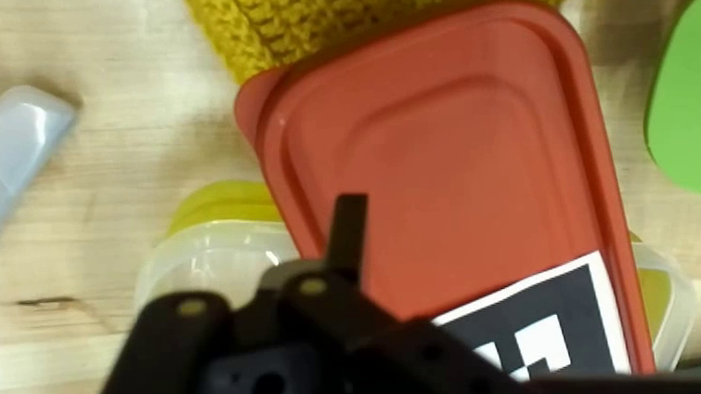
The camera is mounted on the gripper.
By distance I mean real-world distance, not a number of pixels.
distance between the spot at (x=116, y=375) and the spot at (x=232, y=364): 1.9 cm
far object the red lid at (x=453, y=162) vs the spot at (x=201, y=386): The red lid at (x=453, y=162)
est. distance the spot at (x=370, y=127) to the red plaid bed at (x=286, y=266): Not visible
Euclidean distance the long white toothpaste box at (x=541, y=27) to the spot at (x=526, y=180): Not in the image
